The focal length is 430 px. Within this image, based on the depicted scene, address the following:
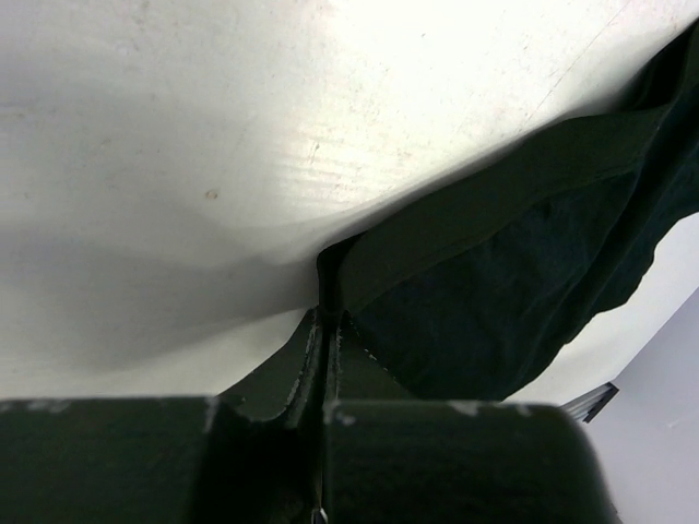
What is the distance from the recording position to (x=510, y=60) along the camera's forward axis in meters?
0.14

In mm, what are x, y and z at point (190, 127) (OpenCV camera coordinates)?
(-36, -32, 97)

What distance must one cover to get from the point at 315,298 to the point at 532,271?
0.12 m

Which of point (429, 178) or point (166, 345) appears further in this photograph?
point (429, 178)

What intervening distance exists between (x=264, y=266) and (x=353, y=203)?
0.04 metres

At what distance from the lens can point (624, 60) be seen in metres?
0.18

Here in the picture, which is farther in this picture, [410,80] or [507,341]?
[507,341]

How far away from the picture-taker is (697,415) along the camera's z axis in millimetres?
719

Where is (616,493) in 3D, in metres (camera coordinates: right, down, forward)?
(0.515, 0.434, 0.811)

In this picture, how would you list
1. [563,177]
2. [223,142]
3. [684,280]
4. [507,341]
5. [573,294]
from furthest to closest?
[684,280], [573,294], [507,341], [563,177], [223,142]

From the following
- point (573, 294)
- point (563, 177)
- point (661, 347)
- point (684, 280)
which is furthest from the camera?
point (661, 347)

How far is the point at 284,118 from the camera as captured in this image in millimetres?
109

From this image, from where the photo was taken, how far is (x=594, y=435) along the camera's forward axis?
839 millimetres

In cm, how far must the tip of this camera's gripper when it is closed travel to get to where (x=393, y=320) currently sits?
4.1

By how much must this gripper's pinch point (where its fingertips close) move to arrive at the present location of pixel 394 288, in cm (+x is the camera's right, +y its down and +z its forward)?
(2.4, -0.8, 2.1)

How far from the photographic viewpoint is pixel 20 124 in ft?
0.26

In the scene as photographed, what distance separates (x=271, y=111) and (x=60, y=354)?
0.09 metres

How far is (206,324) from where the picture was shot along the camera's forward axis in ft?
0.45

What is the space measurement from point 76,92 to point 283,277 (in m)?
0.08

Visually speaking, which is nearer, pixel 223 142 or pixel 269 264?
pixel 223 142

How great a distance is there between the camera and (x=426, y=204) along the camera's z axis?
0.516 feet

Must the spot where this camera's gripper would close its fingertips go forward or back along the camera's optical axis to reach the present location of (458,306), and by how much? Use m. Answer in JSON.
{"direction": "forward", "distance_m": 0.050}

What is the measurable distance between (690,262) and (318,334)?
584 mm

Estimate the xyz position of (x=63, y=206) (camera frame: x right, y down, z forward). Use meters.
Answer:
(-0.062, -0.013, 0.092)

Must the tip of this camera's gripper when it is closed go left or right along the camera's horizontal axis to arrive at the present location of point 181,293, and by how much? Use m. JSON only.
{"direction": "left", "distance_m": 0.043}

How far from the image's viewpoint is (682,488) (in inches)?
28.90

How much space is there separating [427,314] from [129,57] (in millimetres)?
148
